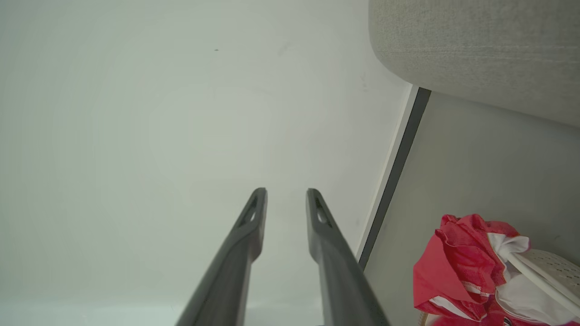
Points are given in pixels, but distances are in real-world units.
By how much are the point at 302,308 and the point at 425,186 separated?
823 mm

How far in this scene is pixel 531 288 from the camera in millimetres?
280

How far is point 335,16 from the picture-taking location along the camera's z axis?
515 mm

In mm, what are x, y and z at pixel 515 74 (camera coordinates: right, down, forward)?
(169, -79, 155)

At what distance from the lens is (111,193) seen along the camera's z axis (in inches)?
26.77

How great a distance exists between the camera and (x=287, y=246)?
34.25 inches

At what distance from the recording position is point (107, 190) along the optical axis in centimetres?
67.2

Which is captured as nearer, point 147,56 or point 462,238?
point 462,238

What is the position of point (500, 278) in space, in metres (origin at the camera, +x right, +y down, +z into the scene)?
(0.302, 0.140, 0.299)

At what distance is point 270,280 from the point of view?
0.960 m

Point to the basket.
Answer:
(555, 267)

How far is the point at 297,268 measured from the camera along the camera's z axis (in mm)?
937

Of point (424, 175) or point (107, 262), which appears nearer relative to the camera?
point (424, 175)

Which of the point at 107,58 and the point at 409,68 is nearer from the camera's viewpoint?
the point at 409,68

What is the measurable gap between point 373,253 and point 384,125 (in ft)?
1.769

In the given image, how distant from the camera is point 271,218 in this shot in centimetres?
78.9

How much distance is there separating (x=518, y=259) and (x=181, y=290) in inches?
42.11

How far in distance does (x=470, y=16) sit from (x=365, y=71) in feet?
1.493
